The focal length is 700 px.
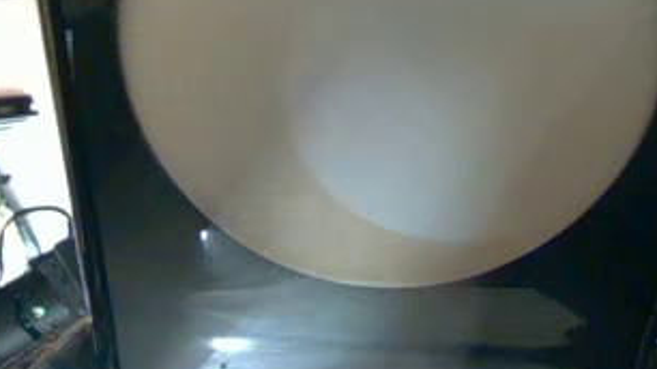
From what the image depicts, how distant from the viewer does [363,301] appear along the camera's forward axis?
88 millimetres

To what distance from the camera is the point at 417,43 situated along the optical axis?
69mm

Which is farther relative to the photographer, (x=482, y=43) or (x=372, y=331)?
(x=372, y=331)

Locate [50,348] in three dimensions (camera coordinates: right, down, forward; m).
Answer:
(-0.033, 0.019, 0.087)

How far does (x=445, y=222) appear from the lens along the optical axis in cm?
8.0

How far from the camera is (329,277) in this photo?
0.280 feet

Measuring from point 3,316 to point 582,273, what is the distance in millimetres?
502

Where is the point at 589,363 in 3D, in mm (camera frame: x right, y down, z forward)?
(34, 23, 90)

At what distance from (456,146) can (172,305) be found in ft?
0.13

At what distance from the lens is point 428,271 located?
84 millimetres

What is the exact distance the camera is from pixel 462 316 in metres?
0.09

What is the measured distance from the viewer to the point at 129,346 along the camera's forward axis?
94 mm

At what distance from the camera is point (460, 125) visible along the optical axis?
73 mm

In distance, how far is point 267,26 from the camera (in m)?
0.07

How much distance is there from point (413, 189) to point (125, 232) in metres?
0.03

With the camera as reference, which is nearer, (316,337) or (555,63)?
(555,63)

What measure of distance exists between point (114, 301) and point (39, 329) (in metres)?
0.45

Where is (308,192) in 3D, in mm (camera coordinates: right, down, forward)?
(-2, 1, 79)

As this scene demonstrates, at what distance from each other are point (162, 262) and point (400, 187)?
0.03m
